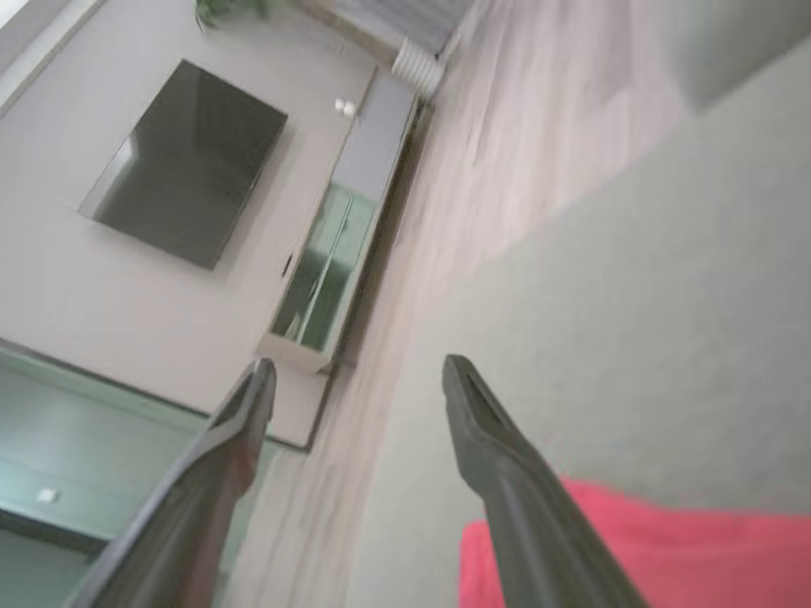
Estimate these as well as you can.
Prompt: width of the dark television at (185, 160)?
Options: 0.7 metres | 0.3 metres
Response: 0.7 metres

